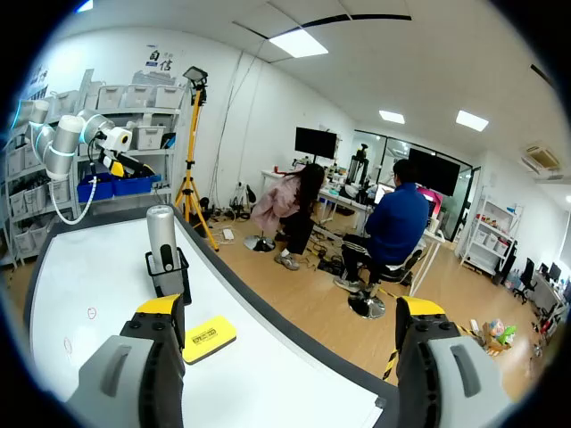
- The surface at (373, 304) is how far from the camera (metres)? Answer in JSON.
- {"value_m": 1.421}
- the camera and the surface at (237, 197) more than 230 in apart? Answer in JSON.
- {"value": false}
